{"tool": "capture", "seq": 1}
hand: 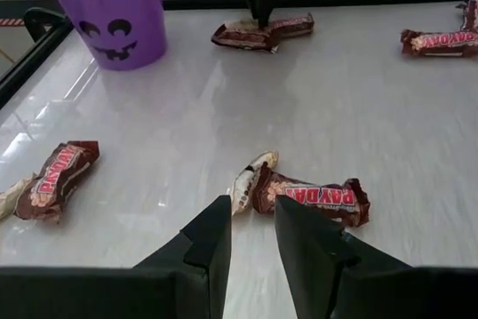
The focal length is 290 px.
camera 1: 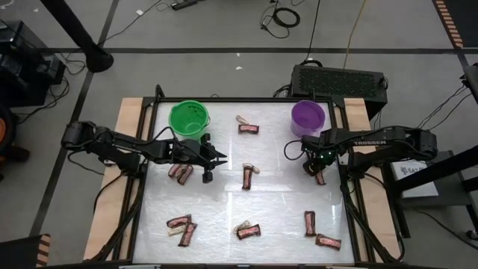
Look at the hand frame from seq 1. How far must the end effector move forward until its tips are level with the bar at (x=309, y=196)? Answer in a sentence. The remaining forward travel before the fingers are even with the bar at (x=309, y=196) is 11.8 centimeters.
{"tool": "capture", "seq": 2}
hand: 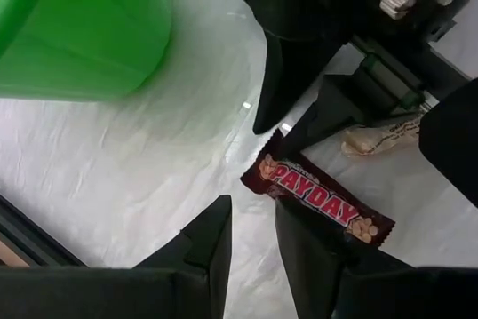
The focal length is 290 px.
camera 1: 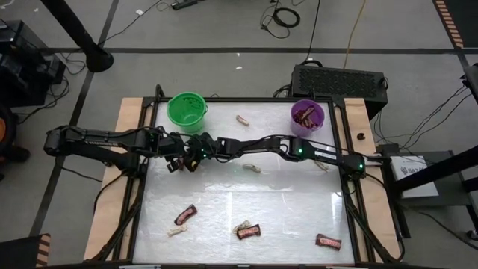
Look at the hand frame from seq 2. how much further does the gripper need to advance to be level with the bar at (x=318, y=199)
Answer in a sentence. The bar at (x=318, y=199) lies ahead of the gripper tips, along the gripper axis, by 7.3 centimeters.
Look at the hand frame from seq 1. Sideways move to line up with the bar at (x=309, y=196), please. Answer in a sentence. Lining my fingers up with the bar at (x=309, y=196) takes a sideways move of 5.7 centimeters to the right.
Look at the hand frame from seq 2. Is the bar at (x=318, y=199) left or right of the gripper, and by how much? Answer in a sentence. With respect to the gripper tips, the lateral displacement of the bar at (x=318, y=199) is 4.9 centimeters to the right.
